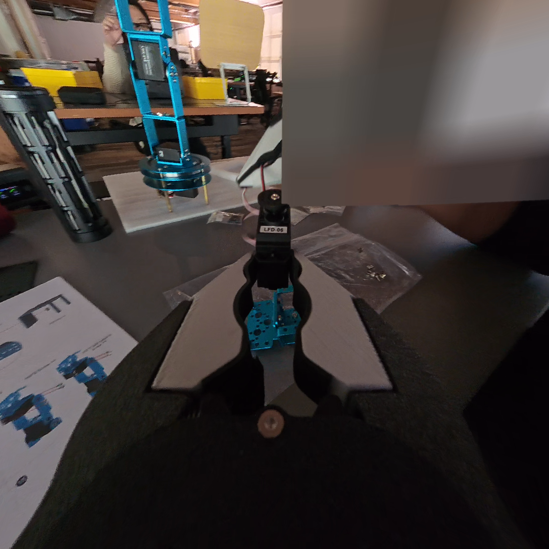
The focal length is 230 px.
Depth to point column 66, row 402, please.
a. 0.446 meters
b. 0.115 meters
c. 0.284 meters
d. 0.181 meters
d
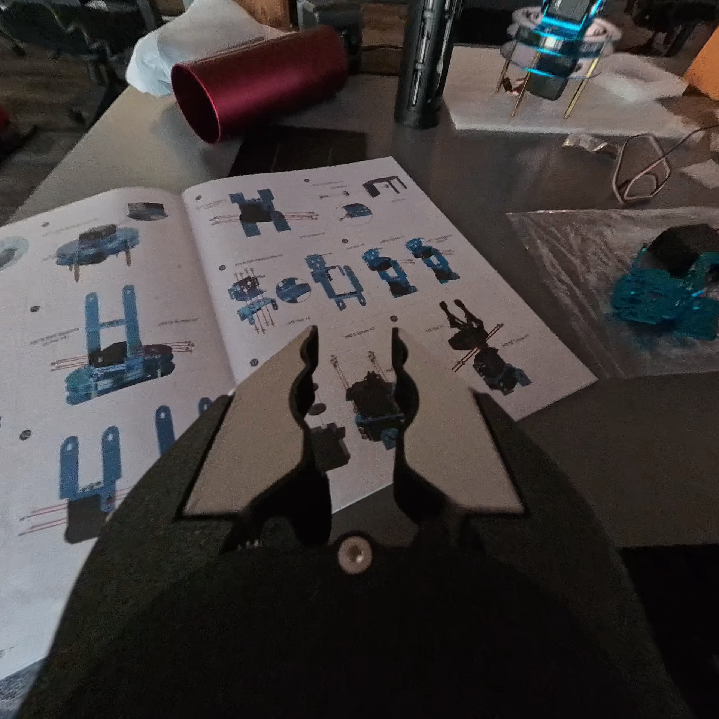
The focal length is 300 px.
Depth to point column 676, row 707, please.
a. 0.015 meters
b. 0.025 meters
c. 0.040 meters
c
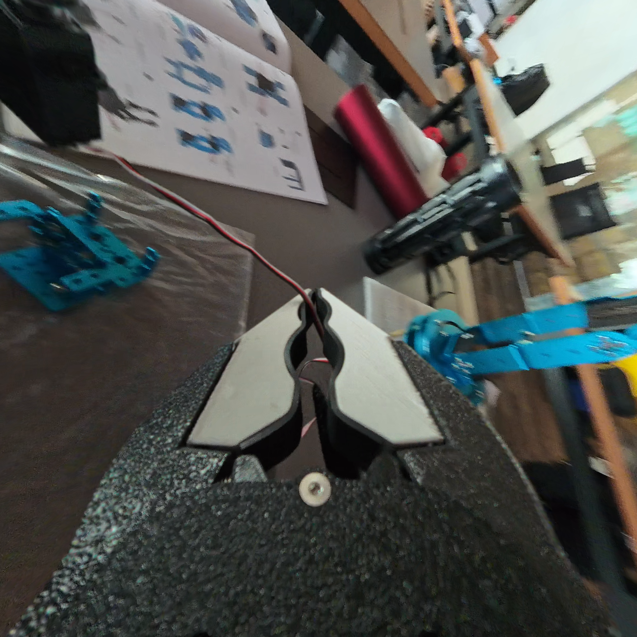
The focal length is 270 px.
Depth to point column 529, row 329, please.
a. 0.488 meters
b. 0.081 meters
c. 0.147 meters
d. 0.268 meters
d
